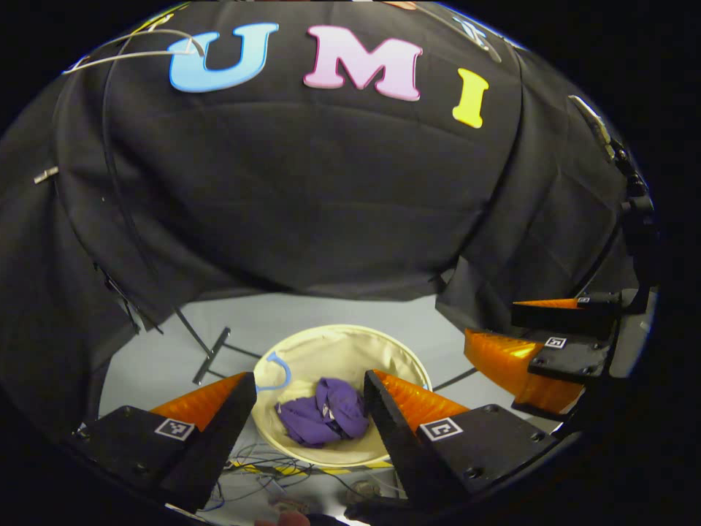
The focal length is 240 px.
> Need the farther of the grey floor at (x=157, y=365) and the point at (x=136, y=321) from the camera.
The point at (x=136, y=321), by depth.
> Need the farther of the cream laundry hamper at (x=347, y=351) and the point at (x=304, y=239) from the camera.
The point at (x=304, y=239), by depth.
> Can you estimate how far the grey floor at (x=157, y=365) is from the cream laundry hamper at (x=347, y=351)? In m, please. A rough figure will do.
That's roughly 0.85 metres.
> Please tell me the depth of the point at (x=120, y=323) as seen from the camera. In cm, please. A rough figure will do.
66 centimetres.
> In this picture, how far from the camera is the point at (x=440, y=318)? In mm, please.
I'd say 1104 millimetres.
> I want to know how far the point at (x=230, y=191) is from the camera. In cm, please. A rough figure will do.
About 62 centimetres from the camera.
